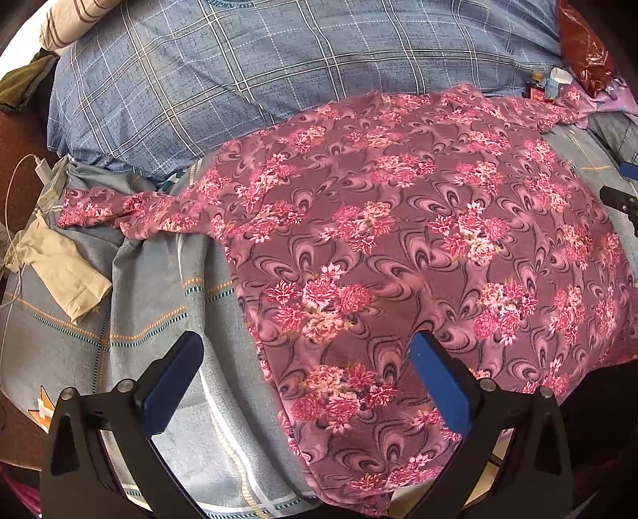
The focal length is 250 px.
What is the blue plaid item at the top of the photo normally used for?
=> Resting or leaning on
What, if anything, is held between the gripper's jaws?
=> Nothing
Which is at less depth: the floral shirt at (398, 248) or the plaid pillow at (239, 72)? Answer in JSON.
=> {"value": "floral shirt"}
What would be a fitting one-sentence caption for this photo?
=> A maroon floral garment lies spread out over grey-blue fabric beside a blue plaid cushion, with a black gripper in the foreground.
